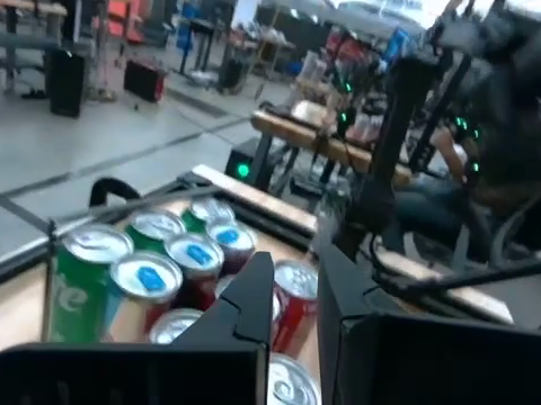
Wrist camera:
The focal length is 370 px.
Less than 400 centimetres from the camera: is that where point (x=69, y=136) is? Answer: yes
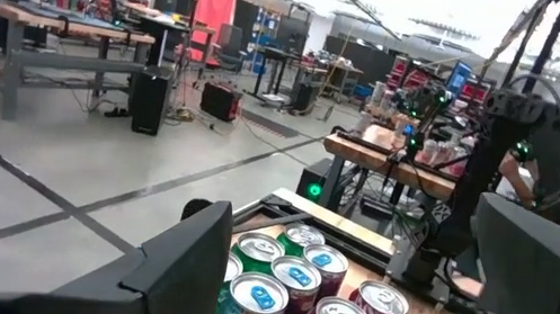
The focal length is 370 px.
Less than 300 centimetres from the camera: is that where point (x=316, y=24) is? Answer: no
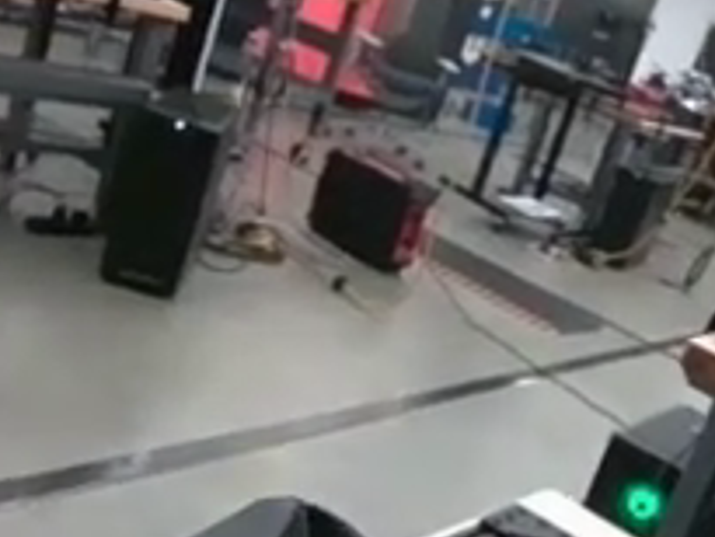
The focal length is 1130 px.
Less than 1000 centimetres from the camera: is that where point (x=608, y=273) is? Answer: yes
